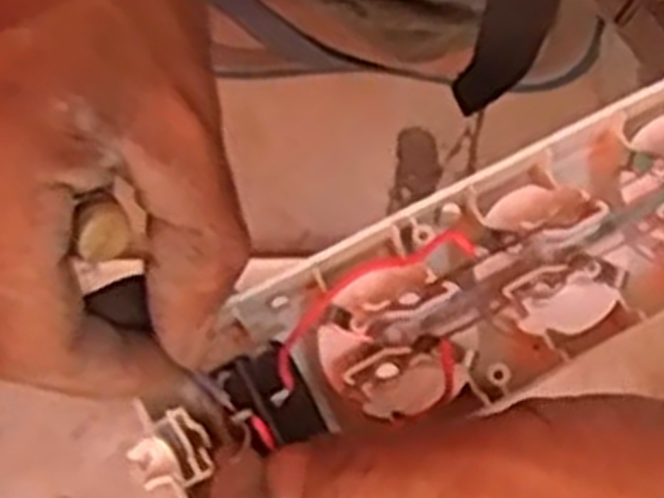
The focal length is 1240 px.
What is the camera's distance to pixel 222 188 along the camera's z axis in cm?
27.9

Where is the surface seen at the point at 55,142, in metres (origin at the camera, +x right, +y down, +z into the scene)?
(-0.053, -0.021, 0.247)

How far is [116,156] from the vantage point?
266 mm

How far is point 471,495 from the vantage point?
0.254 m

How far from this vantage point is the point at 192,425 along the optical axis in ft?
1.015

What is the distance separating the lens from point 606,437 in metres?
0.251

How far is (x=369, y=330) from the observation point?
319 mm

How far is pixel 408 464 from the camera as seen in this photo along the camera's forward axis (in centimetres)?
26.3

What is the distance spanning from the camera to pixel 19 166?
0.800 ft

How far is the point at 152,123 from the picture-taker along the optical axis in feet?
0.874
